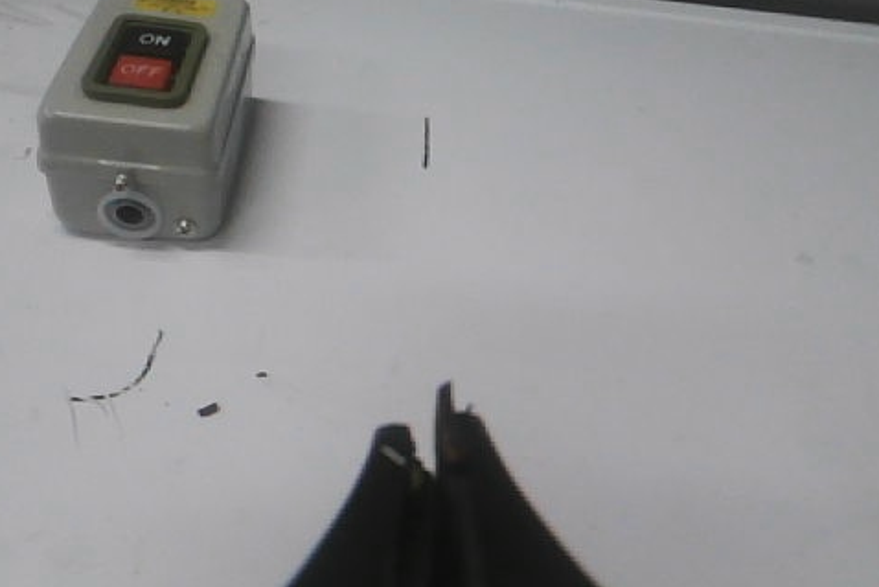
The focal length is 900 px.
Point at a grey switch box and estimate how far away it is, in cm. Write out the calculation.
Position in the image: (146, 107)
Opposite edges: (44, 101), (243, 123)
Span in the image = √((243 - 44)² + (123 - 101)²) = 200 px
True span ≈ 7.1 cm
Depth = focal length × true span / span in the image = 900 × 7.1 / 200 = 31.9 cm
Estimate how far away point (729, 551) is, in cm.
25.6
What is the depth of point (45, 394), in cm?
26.9
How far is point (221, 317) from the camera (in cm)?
29.9
